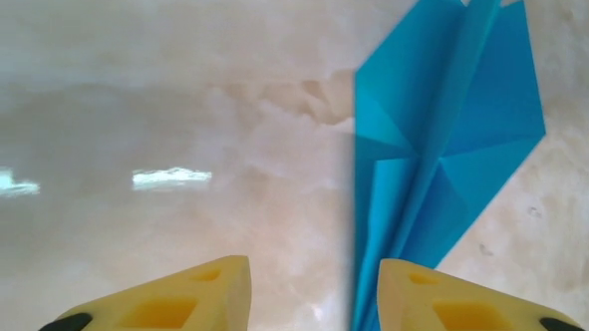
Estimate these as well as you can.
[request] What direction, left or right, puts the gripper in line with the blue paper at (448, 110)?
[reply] right
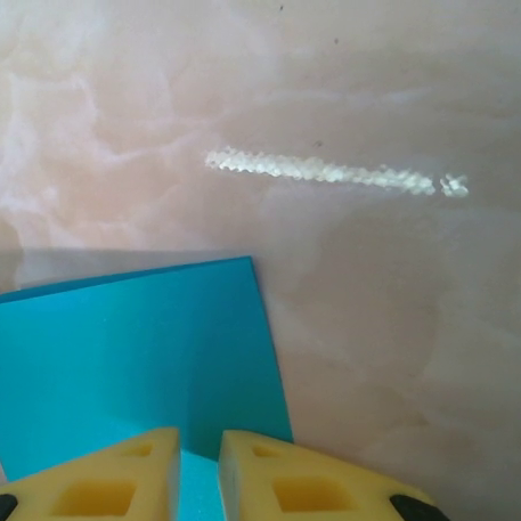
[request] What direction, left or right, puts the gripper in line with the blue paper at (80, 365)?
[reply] left
